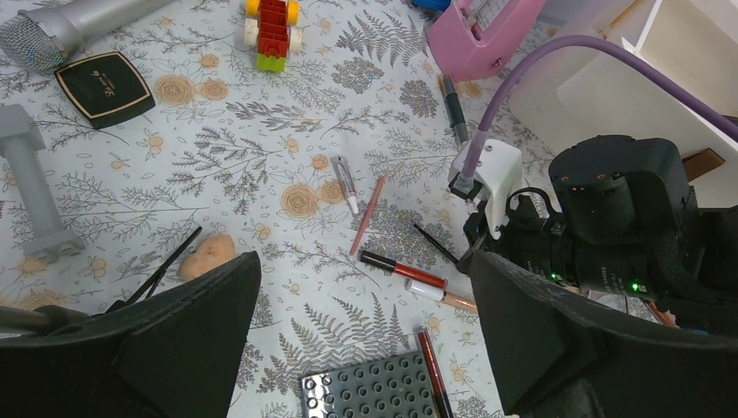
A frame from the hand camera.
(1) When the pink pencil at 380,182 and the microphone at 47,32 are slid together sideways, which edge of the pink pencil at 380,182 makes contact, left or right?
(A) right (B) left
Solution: B
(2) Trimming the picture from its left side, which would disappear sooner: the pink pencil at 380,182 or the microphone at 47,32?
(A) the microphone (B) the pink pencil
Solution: A
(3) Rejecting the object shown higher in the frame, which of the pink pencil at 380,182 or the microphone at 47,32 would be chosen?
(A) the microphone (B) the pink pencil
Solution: B
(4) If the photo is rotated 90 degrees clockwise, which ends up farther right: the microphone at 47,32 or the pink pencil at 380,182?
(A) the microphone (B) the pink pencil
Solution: A
